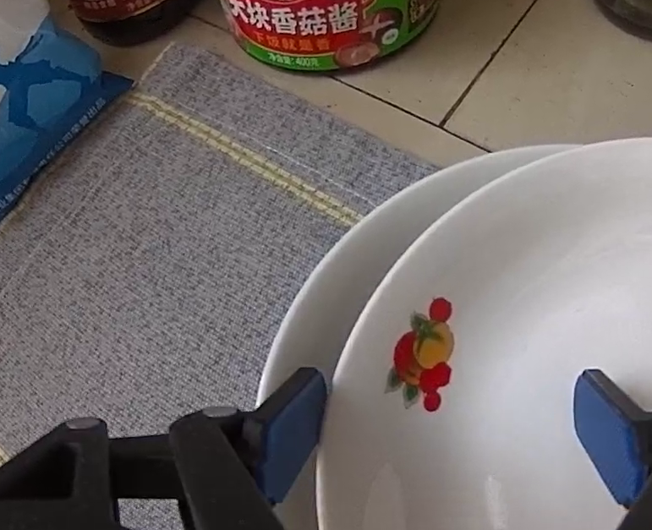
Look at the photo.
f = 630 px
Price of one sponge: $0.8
Q1. From where the camera stands, is the spot at (431, 407) or the spot at (605, 18) closer?
A1. The spot at (431, 407)

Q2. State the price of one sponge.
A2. $0.8

Q3. Is the spot at (388, 235) nearer the camera than the grey mat near (138, 215), or is it the reverse?
A3. The spot at (388, 235)

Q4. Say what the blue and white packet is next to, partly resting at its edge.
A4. The blue and white packet is at the edge of the grey mat.

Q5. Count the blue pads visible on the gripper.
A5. There are two blue pads on the gripper.

Q6. Say the depth of the spot at (158, 243).
A6. 224 mm

Q7. How far into the scene is the spot at (588, 83), counting from the camera?
A7. 230 mm

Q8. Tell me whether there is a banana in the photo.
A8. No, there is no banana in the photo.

